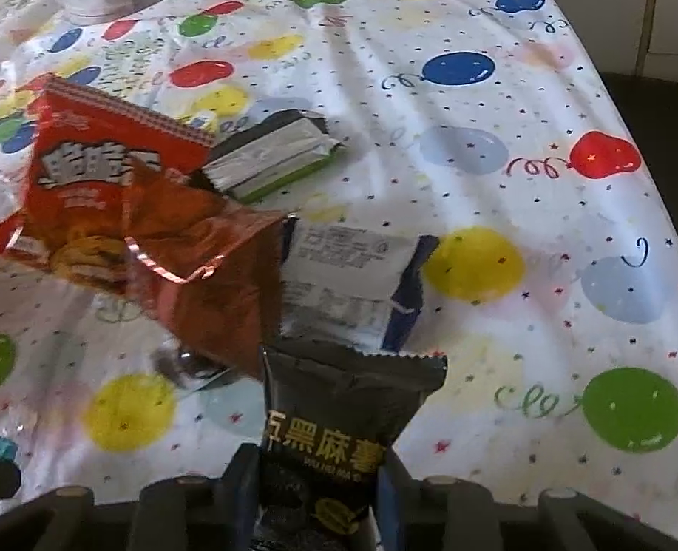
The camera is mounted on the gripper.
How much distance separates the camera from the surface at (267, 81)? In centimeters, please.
About 39.5 centimeters from the camera.
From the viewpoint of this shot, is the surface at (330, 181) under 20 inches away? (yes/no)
Yes.
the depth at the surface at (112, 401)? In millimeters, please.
Approximately 250 millimeters.
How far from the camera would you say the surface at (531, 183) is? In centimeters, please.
The surface at (531, 183) sits about 29.0 centimeters away.
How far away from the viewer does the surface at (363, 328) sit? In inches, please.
9.3 inches from the camera.
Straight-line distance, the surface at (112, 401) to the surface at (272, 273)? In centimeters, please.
The distance is about 11.0 centimeters.
